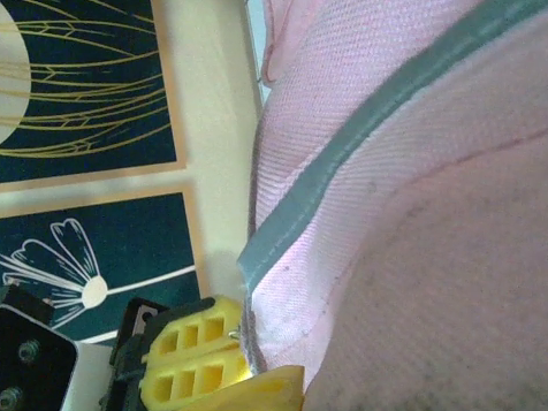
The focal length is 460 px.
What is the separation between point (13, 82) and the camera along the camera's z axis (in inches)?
23.47

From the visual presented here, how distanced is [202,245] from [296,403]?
0.587 m

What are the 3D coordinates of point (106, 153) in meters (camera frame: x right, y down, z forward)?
(-0.222, -0.068, 0.622)

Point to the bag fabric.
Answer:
(489, 227)

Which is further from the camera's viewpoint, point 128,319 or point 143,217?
point 143,217

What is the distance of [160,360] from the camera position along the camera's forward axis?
7.20 inches

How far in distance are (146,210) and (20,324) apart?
1.512 ft

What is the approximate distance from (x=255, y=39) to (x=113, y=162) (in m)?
0.247

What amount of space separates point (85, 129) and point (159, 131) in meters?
0.093

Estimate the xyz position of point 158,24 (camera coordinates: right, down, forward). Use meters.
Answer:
(-0.159, -0.250, 0.647)

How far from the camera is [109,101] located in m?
0.626

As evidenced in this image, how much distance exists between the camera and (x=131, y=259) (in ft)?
2.046

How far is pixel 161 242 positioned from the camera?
63.5cm

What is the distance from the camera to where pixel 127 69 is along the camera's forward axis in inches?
24.94

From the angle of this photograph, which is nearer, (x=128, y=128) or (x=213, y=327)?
(x=213, y=327)

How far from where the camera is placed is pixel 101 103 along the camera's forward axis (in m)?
0.623

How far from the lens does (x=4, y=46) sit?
0.595 meters

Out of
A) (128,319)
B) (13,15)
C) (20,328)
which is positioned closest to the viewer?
(20,328)
